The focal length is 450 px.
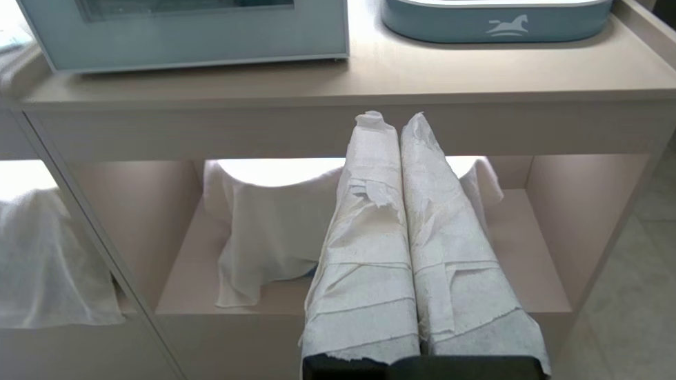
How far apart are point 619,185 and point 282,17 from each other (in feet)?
1.822

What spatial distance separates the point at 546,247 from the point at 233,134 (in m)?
0.729

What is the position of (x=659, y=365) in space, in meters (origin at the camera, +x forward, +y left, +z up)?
(1.189, -0.875, -0.477)

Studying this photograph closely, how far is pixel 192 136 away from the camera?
594 millimetres

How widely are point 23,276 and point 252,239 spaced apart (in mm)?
476

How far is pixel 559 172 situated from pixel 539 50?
37.1 cm

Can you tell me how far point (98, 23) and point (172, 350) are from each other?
73.5 cm

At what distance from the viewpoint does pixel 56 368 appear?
1.091 meters

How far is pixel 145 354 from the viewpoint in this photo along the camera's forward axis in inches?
40.55

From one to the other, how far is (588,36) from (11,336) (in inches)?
48.31

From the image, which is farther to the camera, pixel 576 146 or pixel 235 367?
pixel 235 367

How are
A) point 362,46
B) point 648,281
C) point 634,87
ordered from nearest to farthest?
point 634,87 → point 362,46 → point 648,281

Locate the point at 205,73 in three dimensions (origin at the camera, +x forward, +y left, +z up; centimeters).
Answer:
(59.0, 17.3, 15.4)

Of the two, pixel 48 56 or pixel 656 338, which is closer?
pixel 48 56

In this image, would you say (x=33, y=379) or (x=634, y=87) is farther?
(x=33, y=379)

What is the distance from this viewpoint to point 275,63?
59.9cm

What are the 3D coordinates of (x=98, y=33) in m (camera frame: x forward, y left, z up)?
(0.558, 0.297, 0.195)

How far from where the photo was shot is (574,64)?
1.841 ft

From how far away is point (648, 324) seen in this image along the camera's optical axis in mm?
1263

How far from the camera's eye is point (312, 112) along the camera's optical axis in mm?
555

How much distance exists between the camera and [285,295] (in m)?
0.929

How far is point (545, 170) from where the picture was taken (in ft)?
3.162

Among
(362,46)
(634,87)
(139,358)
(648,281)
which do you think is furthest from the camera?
(648,281)
